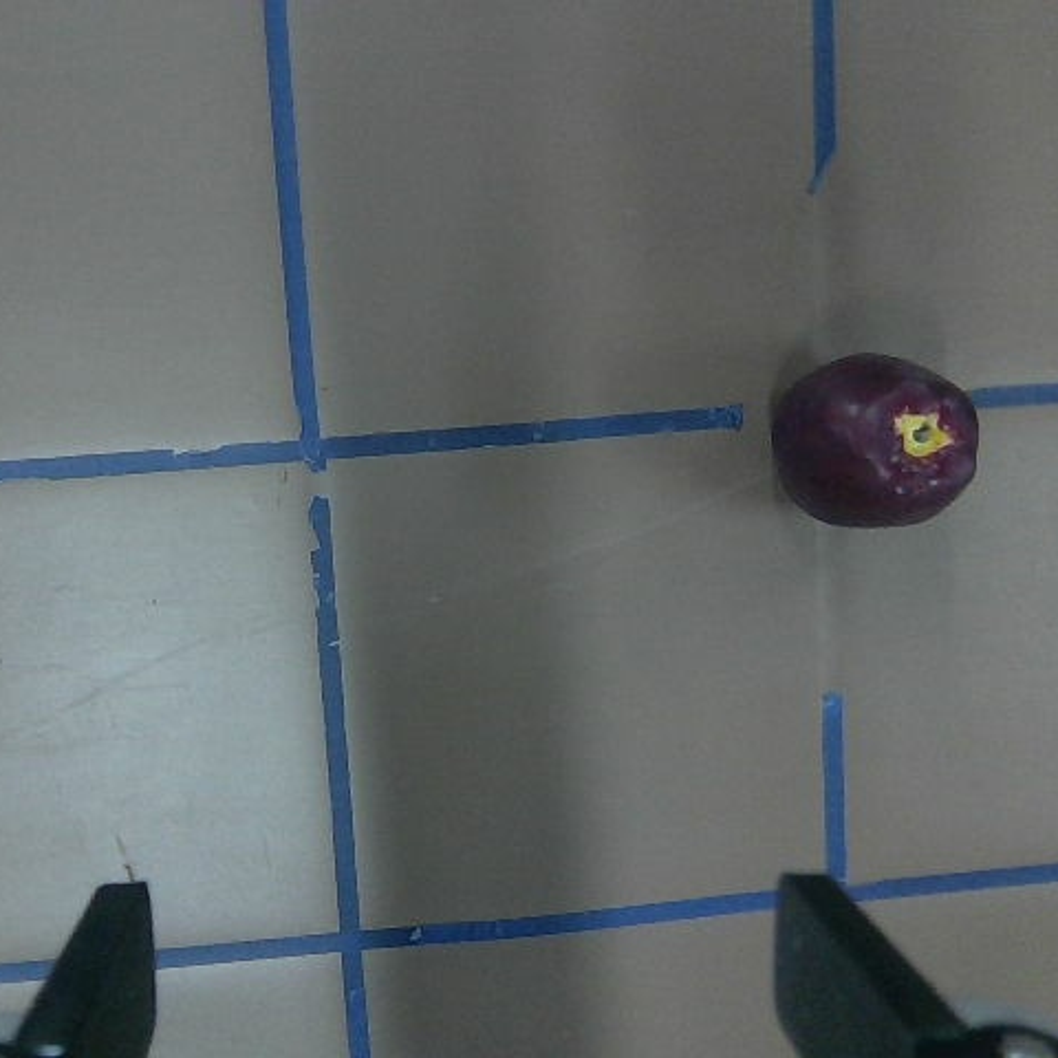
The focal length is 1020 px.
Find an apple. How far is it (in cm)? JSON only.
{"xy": [876, 439], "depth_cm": 40.1}
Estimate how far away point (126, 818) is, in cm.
48.3
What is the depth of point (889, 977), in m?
0.115
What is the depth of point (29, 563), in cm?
46.7
